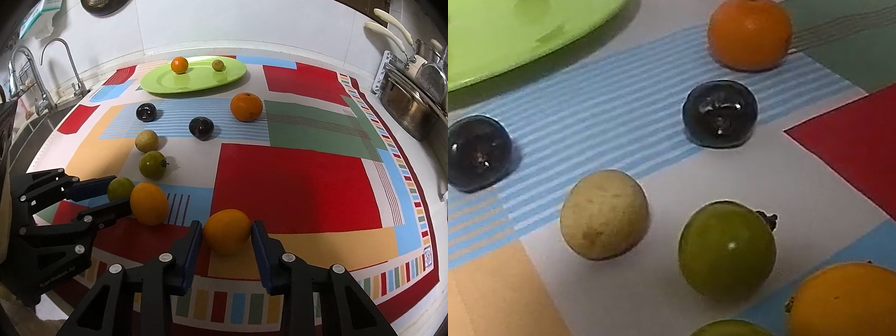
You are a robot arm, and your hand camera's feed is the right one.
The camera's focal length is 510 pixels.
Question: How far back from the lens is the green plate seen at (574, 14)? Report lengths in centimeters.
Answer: The green plate seen at (574, 14) is at a depth of 26.6 cm.

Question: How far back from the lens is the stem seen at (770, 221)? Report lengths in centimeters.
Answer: The stem seen at (770, 221) is at a depth of 15.0 cm.

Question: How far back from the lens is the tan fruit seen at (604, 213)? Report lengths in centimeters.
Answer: The tan fruit seen at (604, 213) is at a depth of 14.6 cm.

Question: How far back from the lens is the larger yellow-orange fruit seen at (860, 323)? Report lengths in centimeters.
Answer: The larger yellow-orange fruit seen at (860, 323) is at a depth of 11.0 cm.

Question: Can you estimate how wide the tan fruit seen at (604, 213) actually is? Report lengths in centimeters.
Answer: To grasp the tan fruit seen at (604, 213), the gripper must open about 2.8 cm.

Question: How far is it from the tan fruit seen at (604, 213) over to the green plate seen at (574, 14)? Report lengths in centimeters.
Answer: The distance of the tan fruit seen at (604, 213) from the green plate seen at (574, 14) is about 18.2 cm.

